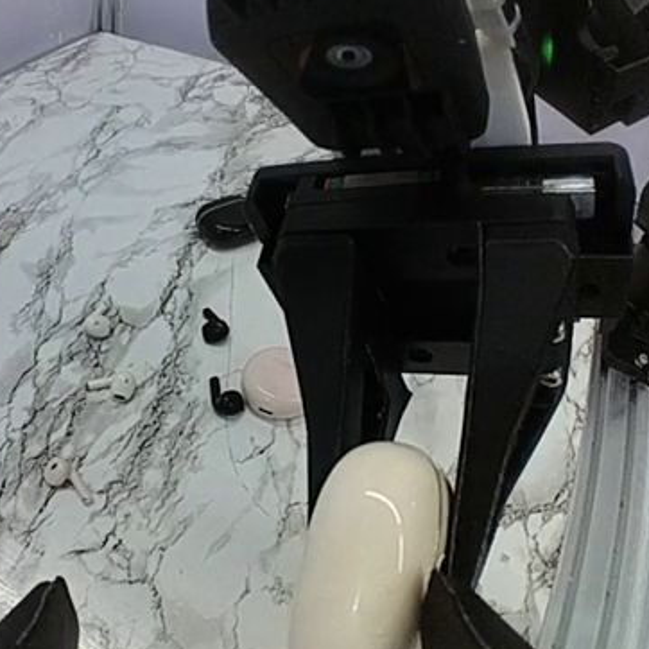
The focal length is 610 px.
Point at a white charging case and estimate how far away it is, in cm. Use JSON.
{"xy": [269, 384], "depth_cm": 36.6}
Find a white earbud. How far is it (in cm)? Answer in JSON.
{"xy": [121, 384], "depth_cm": 36.5}
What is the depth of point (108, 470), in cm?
33.2
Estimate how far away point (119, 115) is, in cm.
61.9
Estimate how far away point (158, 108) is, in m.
0.636
